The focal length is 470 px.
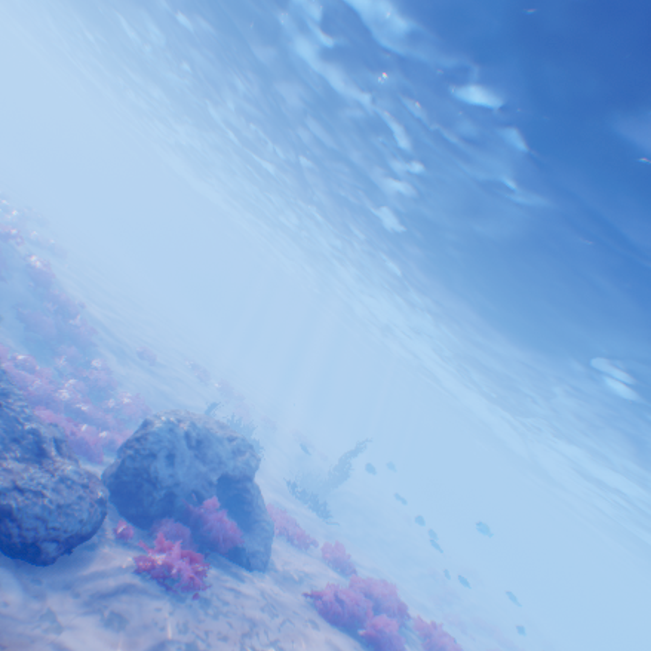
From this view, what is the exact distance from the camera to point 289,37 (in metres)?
15.8

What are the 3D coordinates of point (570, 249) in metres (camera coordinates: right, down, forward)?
(6.80, -2.01, 14.50)

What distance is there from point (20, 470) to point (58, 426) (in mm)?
1809

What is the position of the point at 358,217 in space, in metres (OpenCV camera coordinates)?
(1.52, -5.36, 25.33)

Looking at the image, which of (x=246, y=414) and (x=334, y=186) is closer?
(x=334, y=186)

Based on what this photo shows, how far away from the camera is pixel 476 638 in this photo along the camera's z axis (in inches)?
1070

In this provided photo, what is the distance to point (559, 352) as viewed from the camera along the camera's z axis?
69.1ft

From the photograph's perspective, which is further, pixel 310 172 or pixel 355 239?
pixel 355 239

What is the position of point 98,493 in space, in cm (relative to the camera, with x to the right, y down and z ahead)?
(-432, 319, 833)

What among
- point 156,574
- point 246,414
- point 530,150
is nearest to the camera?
point 156,574

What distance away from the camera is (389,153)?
17416mm

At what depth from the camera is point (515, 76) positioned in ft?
35.7

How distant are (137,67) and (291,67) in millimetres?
20451

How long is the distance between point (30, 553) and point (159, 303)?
143 feet

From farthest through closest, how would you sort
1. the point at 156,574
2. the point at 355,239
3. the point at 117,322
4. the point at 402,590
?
the point at 355,239, the point at 117,322, the point at 402,590, the point at 156,574

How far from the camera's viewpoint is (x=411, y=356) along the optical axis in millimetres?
49406

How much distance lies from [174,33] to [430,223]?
14587 mm

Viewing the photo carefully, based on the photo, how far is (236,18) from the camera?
17261 mm

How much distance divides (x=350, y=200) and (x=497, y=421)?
97.3 feet

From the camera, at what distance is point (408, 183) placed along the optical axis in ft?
59.7

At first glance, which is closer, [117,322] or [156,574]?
[156,574]

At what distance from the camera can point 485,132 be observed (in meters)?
13.0

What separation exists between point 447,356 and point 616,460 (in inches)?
509
